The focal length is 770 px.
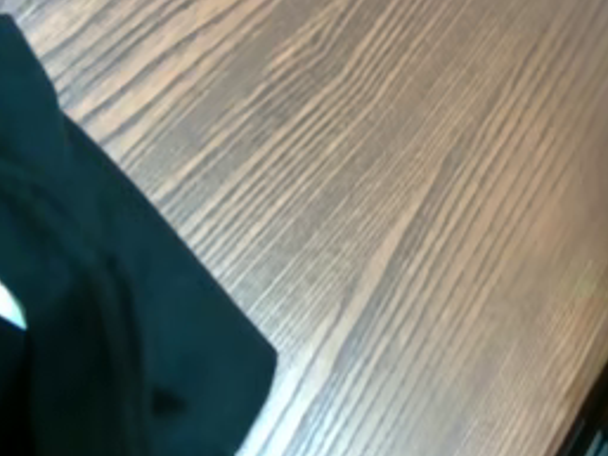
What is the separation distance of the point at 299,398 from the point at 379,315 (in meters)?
0.06

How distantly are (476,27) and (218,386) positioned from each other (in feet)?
0.69

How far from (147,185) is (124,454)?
0.09 metres

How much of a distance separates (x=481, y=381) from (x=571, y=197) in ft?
0.40

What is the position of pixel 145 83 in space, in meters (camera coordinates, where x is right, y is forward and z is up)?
(-0.054, 0.284, 0.050)

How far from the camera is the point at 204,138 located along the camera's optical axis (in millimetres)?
299

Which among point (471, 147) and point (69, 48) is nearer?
point (69, 48)

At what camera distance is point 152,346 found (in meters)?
0.28

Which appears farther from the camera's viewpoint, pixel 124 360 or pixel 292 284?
pixel 292 284

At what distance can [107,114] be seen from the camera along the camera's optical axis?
0.909ft

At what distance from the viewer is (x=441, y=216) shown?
374 mm

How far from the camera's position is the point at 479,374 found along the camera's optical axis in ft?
1.32

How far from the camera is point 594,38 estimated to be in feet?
1.42

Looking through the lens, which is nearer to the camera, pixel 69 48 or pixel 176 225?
pixel 69 48

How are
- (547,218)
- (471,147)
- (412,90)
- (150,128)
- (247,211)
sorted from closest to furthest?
(150,128), (247,211), (412,90), (471,147), (547,218)

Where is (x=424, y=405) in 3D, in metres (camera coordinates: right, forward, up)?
(0.061, 0.380, -0.090)

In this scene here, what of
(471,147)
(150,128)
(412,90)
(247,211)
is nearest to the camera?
(150,128)

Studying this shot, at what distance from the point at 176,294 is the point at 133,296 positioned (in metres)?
0.02

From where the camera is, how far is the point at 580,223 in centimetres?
44.3

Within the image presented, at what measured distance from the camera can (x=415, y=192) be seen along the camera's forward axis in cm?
36.3

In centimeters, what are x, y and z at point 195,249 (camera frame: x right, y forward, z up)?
(-4.0, 30.0, -0.8)

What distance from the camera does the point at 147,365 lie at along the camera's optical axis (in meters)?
0.28
